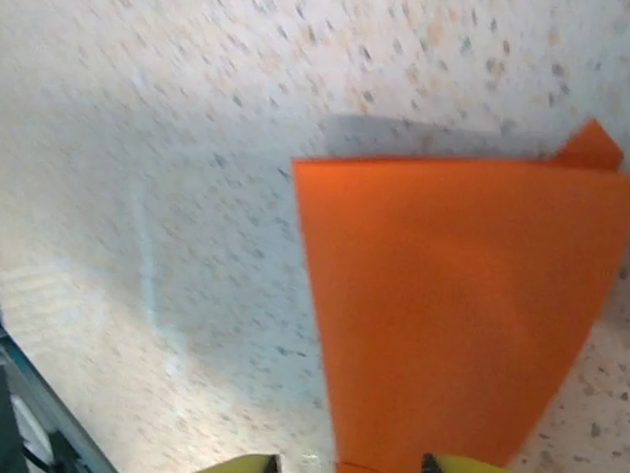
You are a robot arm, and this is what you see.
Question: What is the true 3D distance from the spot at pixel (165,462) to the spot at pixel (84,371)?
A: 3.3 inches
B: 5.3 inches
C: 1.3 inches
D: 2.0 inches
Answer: B

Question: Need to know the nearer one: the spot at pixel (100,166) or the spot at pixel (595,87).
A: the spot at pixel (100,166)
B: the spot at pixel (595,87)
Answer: B

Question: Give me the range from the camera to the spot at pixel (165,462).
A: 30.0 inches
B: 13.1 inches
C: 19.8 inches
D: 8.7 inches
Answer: B

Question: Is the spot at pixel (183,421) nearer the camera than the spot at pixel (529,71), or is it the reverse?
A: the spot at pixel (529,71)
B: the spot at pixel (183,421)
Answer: A

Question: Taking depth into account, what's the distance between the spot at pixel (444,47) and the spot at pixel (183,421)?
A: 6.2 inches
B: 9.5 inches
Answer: B

